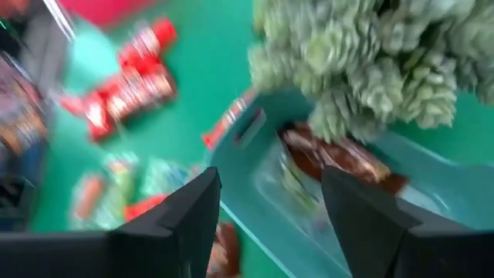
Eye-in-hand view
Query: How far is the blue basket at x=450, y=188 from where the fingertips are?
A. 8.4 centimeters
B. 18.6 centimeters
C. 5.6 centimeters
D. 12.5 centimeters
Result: D. 12.5 centimeters
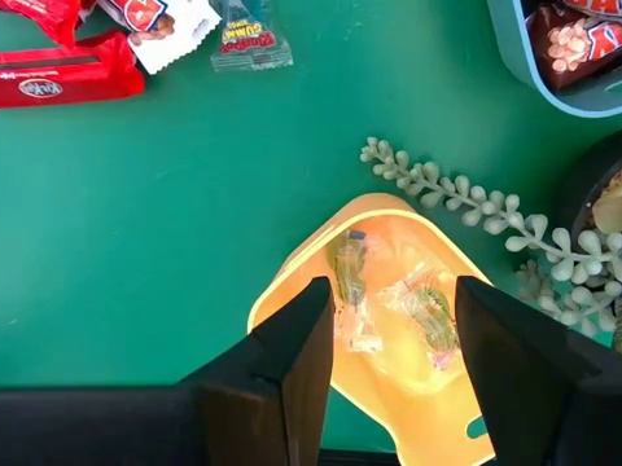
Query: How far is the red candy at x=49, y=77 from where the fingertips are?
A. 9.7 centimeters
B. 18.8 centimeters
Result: B. 18.8 centimeters
